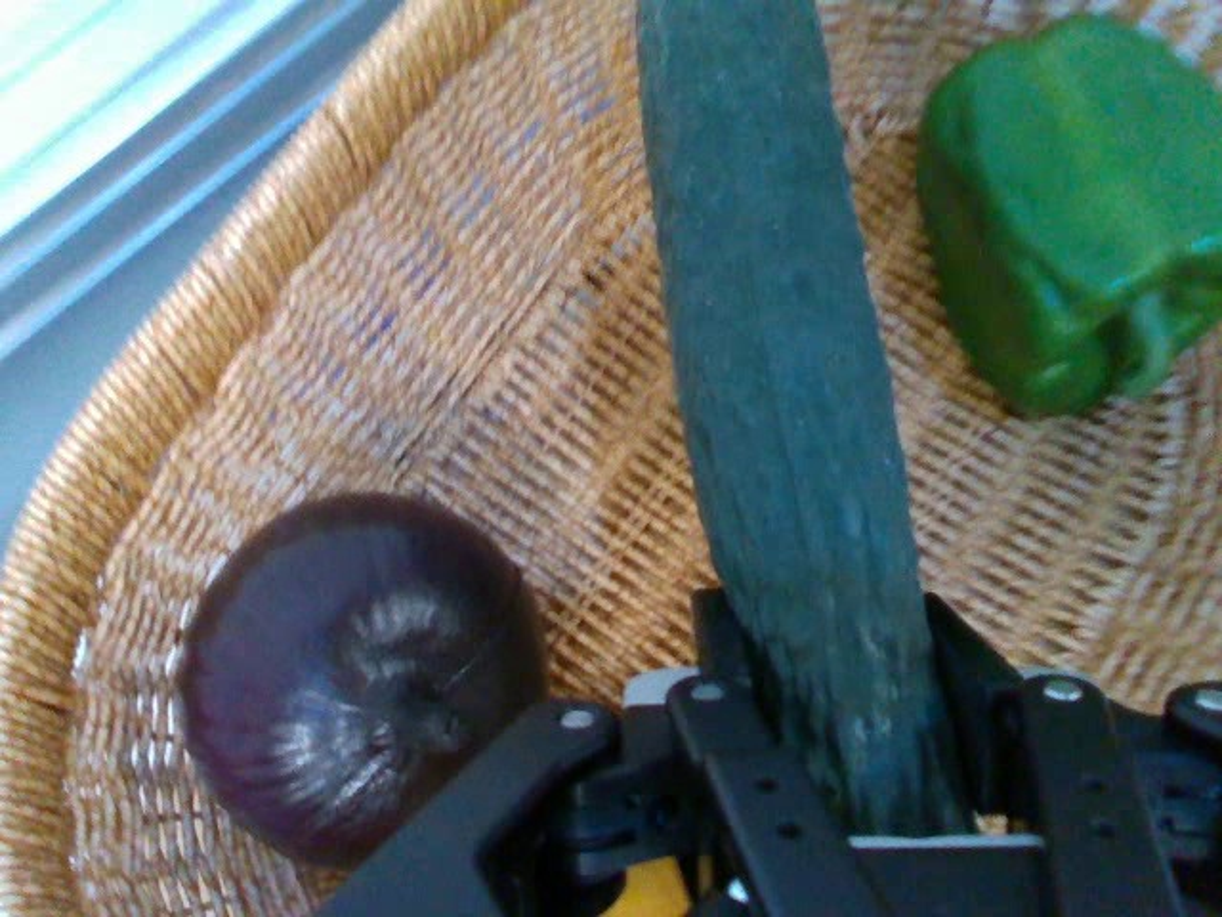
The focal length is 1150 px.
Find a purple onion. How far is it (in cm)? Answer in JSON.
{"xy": [354, 669], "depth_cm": 23.4}
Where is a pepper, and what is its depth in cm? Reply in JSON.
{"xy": [1079, 201], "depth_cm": 25.8}
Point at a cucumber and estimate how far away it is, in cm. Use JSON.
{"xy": [781, 383], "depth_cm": 16.3}
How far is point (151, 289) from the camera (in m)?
0.352
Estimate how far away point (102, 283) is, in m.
0.354
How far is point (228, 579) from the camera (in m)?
0.246
